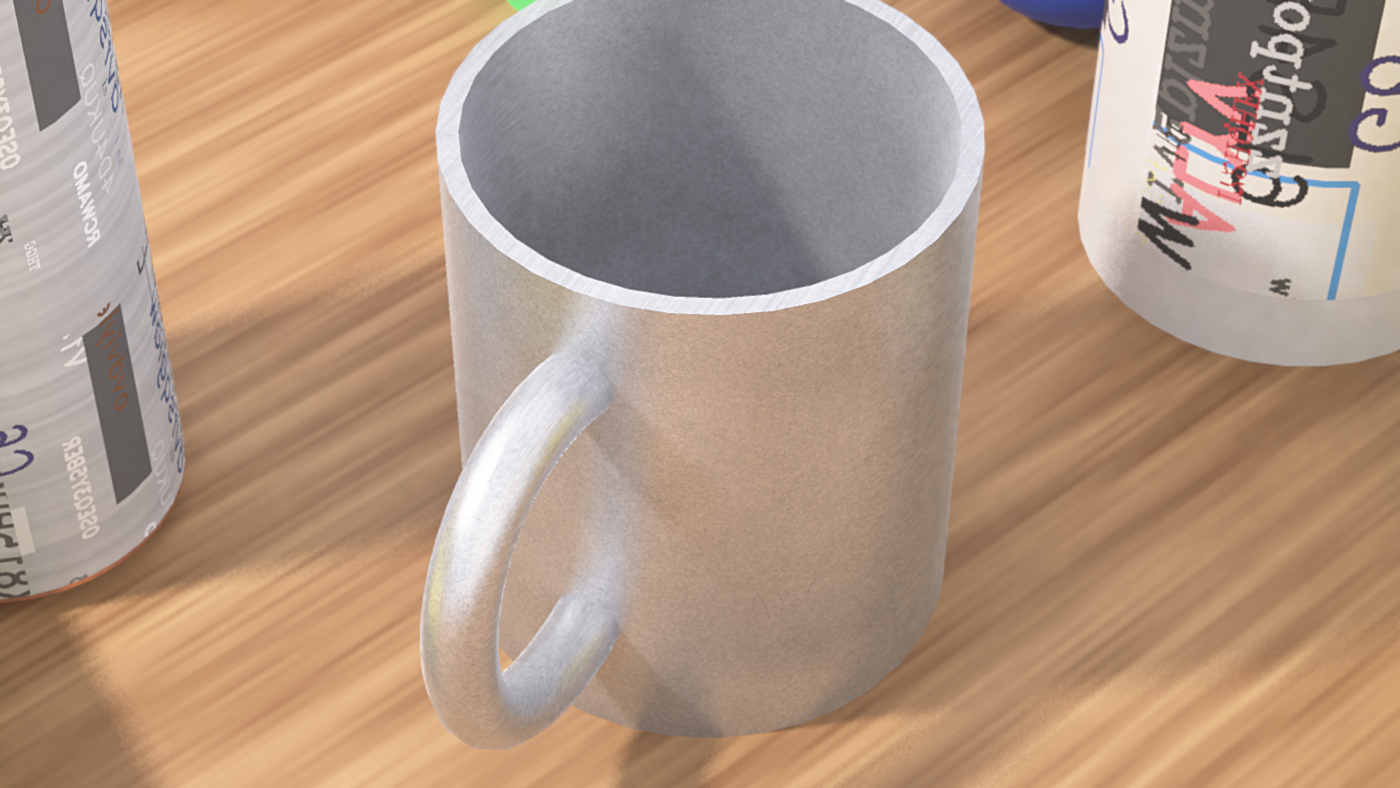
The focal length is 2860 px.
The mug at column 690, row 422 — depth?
37.0 cm.

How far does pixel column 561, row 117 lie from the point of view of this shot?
41.5 cm.

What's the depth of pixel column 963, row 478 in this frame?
45.3 cm.

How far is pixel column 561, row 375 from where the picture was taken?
36.3 cm.

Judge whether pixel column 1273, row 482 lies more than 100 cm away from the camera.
No.

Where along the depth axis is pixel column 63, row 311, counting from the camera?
39.7 cm.

